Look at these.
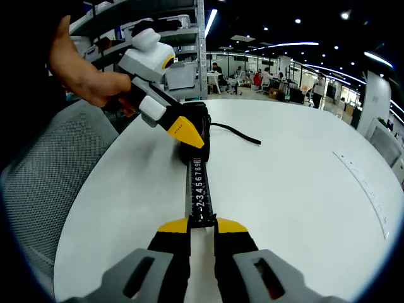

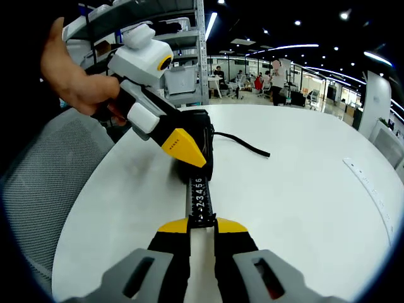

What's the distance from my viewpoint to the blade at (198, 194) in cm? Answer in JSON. {"value_cm": 14}
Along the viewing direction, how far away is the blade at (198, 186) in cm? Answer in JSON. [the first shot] {"value_cm": 15}
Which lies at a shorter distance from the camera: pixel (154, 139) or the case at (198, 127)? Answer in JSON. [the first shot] {"value": "case at (198, 127)"}
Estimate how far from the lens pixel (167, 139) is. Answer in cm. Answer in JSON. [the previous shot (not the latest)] {"value_cm": 29}
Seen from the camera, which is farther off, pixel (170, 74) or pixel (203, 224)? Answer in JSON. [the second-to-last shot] {"value": "pixel (170, 74)"}
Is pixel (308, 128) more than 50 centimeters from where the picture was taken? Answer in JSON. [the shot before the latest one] {"value": false}
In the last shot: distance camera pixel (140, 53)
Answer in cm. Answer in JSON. {"value_cm": 11}
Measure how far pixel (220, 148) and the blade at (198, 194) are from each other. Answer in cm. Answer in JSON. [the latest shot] {"value_cm": 13}
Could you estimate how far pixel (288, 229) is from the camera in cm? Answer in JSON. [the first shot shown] {"value_cm": 12}
